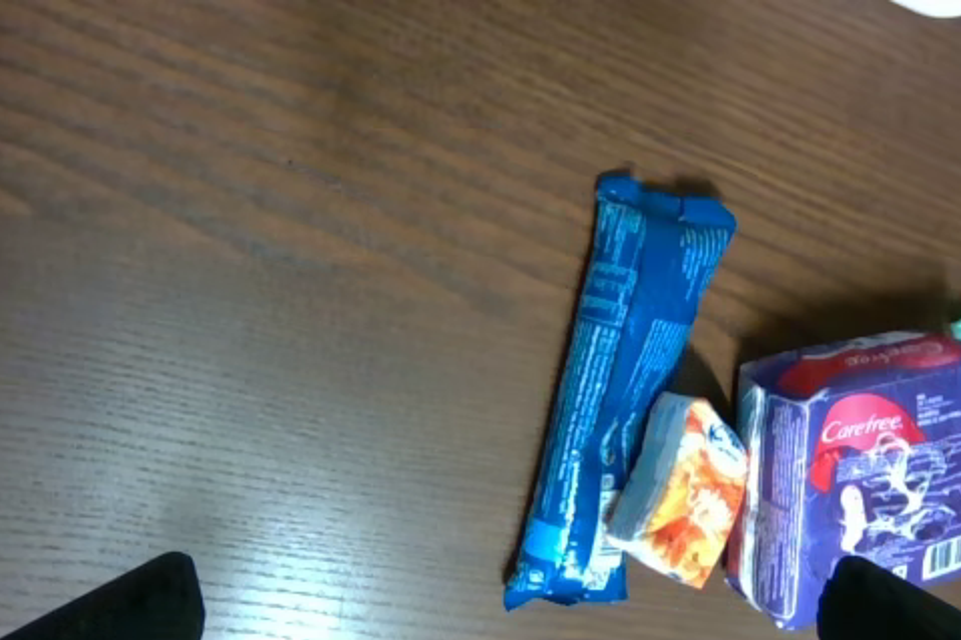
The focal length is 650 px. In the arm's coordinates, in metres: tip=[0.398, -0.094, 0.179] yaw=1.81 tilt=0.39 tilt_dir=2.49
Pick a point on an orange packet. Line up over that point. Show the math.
Orange packet: pixel (673, 518)
Where the gripper would land: (365, 352)
Error right in the image ≈ 0.119 m
Error up in the image ≈ -0.067 m
Image right, in the arm's axes = (cos(yaw), sin(yaw)) = (cos(1.81), sin(1.81)) = (-0.237, 0.972)
Image up, in the arm's axes = (-sin(yaw), cos(yaw)) = (-0.972, -0.237)
Move = error right · image right + error up · image up = 0.119 · (-0.237, 0.972) + (-0.067) · (-0.972, -0.237) = (0.037, 0.132) m
New position = tip + move = (0.398, -0.094) + (0.037, 0.132) = (0.435, 0.038) m
Length of the move = √(0.037² + 0.132²) = 0.137 m
Lined up before the move (within 0.02 m)? 0.137 ≥ 0.02, so no
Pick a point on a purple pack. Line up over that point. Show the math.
Purple pack: pixel (865, 410)
Where the gripper would land: (365, 352)
Error right in the image ≈ 0.203 m
Error up in the image ≈ -0.024 m
Image right, in the arm's axes = (cos(yaw), sin(yaw)) = (cos(1.81), sin(1.81)) = (-0.237, 0.972)
Image up, in the arm's axes = (-sin(yaw), cos(yaw)) = (-0.972, -0.237)
Move = error right · image right + error up · image up = 0.203 · (-0.237, 0.972) + (-0.024) · (-0.972, -0.237) = (-0.025, 0.203) m
New position = tip + move = (0.398, -0.094) + (-0.025, 0.203) = (0.373, 0.109) m
Length of the move = √((-0.025)² + 0.203²) = 0.205 m
Lined up before the move (within 0.02 m)? 0.205 ≥ 0.02, so no
